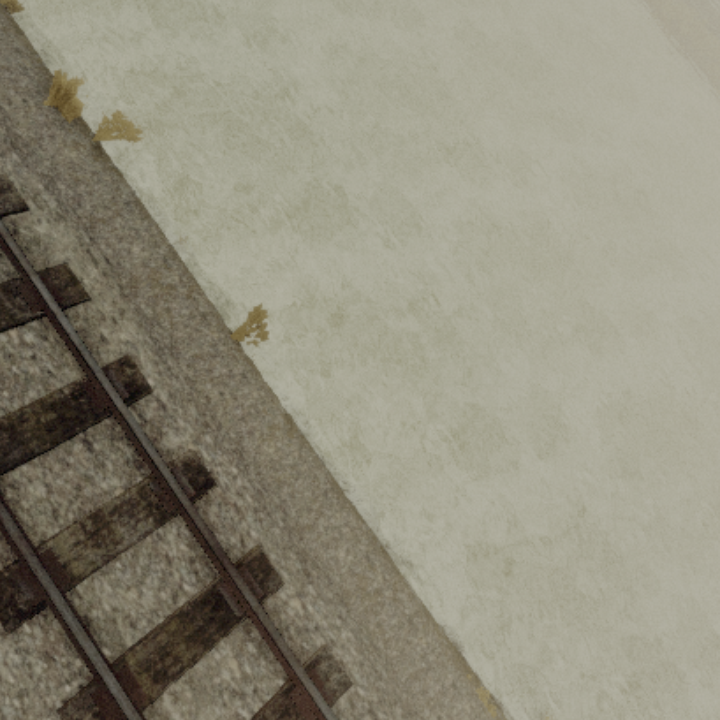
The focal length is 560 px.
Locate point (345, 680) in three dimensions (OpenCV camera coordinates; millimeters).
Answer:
(-183, 3762, 6630)

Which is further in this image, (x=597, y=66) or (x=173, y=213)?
(x=597, y=66)

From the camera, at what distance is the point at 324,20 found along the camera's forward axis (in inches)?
548

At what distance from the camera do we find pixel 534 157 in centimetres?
1605

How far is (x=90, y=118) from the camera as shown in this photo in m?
9.21

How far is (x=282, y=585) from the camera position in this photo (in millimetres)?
6688

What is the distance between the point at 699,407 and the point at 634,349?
231 centimetres

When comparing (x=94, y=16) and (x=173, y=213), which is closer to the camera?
(x=173, y=213)

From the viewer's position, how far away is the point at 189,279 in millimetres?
7988

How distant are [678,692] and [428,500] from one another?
19.7ft

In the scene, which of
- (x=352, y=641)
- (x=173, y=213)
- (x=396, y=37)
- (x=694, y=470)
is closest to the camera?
(x=352, y=641)

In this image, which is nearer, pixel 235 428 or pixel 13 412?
pixel 13 412

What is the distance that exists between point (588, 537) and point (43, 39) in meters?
13.5

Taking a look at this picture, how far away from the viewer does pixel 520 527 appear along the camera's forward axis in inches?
415

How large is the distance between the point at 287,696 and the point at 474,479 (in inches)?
211

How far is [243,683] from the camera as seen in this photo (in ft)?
20.1

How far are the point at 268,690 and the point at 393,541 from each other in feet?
10.9

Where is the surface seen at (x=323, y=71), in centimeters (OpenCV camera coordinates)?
(-90, -674, 1310)

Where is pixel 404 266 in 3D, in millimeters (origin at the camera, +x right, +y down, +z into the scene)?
(890, -1954, 11857)

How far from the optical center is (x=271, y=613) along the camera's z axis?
6551 millimetres

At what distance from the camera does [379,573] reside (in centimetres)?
763

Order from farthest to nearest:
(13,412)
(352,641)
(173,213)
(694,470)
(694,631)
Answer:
1. (694,470)
2. (694,631)
3. (173,213)
4. (352,641)
5. (13,412)

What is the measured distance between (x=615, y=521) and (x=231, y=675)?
869 cm
